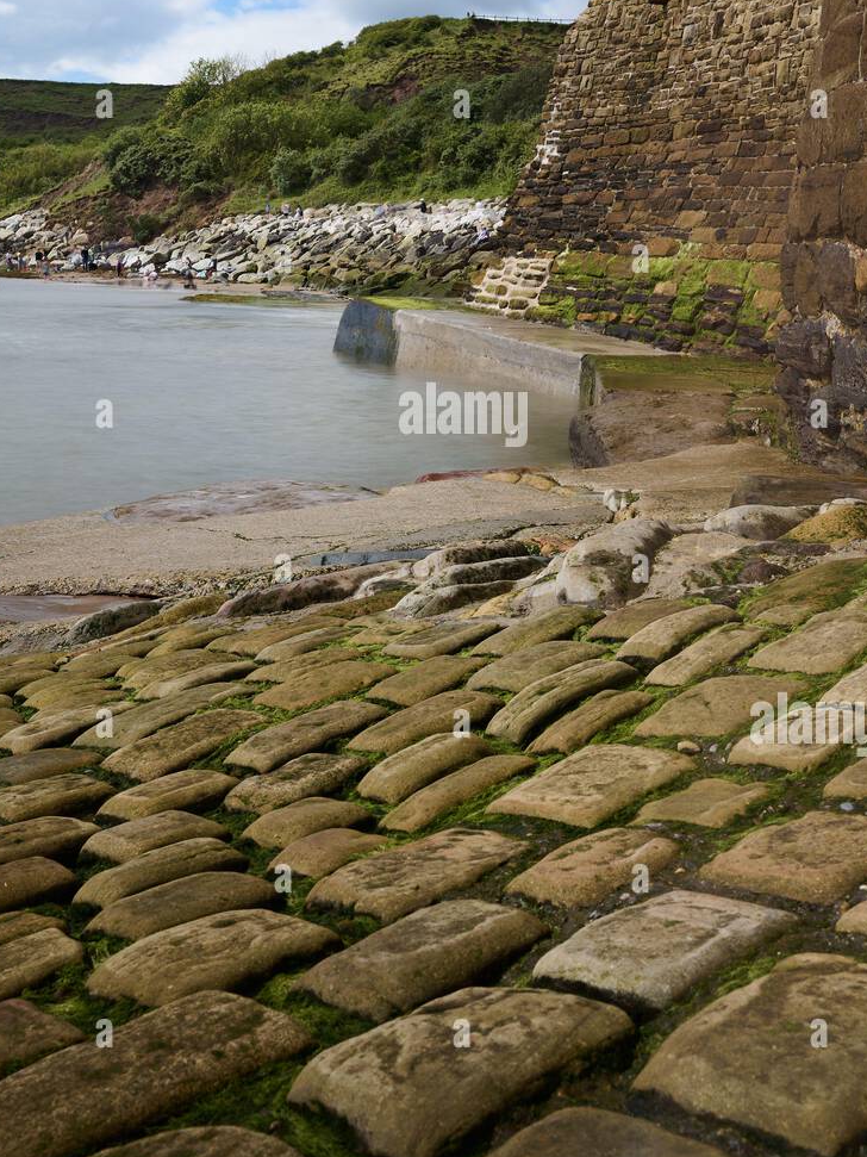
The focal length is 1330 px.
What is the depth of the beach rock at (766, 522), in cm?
459.0
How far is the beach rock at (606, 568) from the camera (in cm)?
398.8
